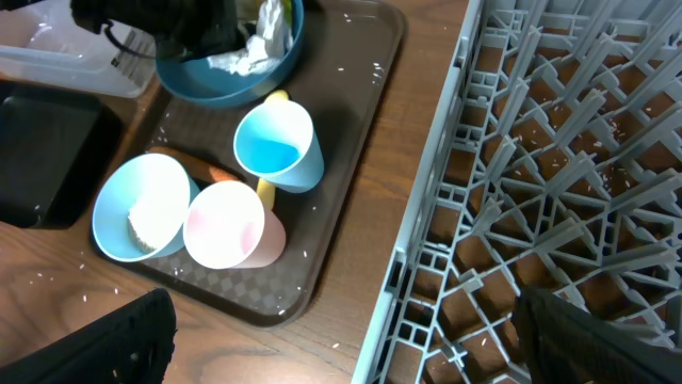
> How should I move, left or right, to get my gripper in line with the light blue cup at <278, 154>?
left
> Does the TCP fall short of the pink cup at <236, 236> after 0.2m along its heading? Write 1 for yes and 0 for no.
1
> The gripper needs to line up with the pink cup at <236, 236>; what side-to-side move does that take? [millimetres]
left 109mm
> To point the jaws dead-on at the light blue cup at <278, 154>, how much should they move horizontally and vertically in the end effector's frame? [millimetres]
left 64mm; down 46mm
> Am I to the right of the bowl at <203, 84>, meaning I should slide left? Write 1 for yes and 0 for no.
1
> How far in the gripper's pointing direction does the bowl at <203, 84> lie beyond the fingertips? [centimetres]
39.8cm
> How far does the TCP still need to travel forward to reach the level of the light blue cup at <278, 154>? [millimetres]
276mm
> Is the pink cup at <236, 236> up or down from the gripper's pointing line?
down
